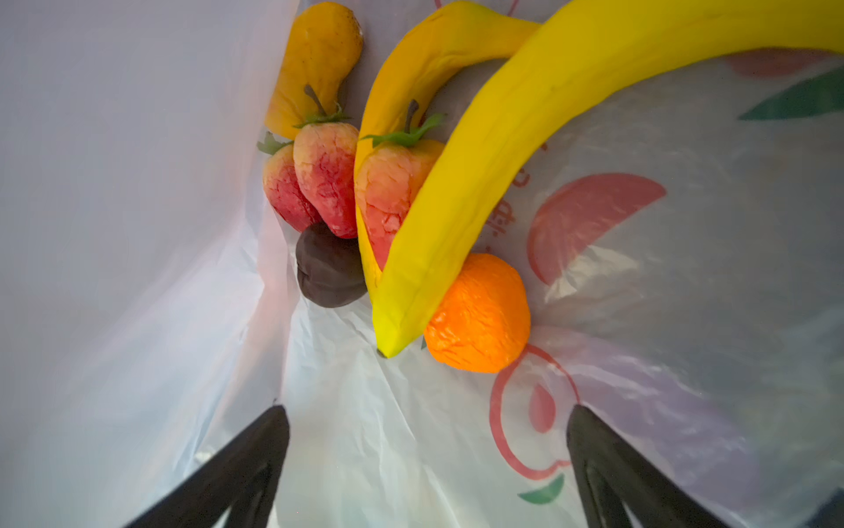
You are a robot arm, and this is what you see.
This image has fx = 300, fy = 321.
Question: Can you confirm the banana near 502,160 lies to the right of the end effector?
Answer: yes

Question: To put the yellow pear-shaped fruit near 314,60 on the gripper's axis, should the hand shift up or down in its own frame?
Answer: Go up.

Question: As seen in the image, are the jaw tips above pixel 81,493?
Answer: Yes.

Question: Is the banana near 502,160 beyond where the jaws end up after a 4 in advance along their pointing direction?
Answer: no

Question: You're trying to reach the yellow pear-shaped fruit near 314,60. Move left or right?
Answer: Left, I think.

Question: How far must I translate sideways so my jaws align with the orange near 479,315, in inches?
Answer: Looks like 1.0 in right.

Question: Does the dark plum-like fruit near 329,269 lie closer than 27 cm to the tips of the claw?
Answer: yes

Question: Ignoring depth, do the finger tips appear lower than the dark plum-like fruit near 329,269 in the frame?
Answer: Yes.

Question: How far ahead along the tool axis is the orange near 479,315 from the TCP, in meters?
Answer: I'd say 0.047 m.

